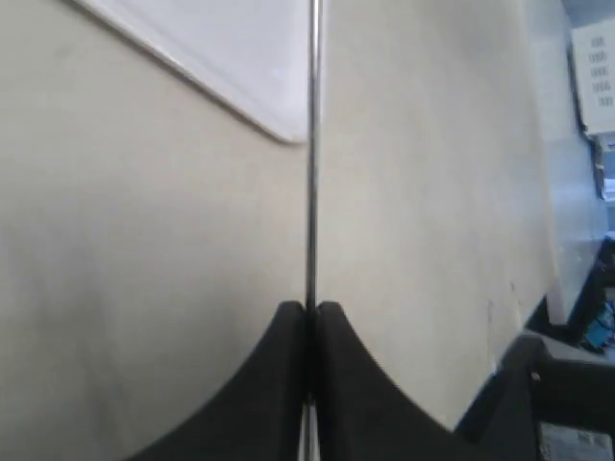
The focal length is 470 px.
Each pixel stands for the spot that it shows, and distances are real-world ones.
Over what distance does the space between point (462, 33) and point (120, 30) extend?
0.449 metres

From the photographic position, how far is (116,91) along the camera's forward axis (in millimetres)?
153

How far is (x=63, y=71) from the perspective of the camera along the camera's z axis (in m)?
0.140

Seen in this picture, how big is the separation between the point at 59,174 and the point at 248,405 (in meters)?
0.096

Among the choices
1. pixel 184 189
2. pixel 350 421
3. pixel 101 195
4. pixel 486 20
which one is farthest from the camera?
pixel 486 20

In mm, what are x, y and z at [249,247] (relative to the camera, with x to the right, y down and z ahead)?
(-23, 16, 195)

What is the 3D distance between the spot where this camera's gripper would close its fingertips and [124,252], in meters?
0.068

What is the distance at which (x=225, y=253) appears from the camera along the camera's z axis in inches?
7.25

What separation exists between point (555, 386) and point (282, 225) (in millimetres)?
397

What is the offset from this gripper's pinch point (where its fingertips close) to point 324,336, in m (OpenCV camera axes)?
(0.002, -0.006, -0.024)

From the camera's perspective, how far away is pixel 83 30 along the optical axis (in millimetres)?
147

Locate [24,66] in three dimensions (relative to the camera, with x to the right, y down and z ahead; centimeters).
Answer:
(-7.7, -3.9, 13.1)

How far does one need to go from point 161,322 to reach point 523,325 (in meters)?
0.537

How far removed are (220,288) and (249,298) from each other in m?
0.017

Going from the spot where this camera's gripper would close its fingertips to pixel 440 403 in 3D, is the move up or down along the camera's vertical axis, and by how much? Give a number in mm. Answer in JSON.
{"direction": "down", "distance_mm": 108}

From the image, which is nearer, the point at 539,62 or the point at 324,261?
the point at 324,261

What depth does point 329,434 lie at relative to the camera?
2.79 inches

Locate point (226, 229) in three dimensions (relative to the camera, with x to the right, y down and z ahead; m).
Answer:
(-0.031, 0.008, 0.186)

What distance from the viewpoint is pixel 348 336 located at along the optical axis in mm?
97

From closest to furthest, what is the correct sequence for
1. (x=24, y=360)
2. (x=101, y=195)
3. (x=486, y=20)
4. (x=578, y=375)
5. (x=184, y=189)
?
(x=24, y=360) < (x=101, y=195) < (x=184, y=189) < (x=578, y=375) < (x=486, y=20)

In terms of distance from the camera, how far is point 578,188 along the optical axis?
1216 mm

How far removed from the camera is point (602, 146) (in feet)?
4.662

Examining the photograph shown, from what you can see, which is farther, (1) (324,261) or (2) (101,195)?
(1) (324,261)

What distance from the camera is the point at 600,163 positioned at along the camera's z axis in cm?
146.0

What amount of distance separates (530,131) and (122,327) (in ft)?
2.547

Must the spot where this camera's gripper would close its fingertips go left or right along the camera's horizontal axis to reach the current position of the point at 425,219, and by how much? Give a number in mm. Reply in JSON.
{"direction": "right", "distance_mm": 89}

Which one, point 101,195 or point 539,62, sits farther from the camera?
point 539,62
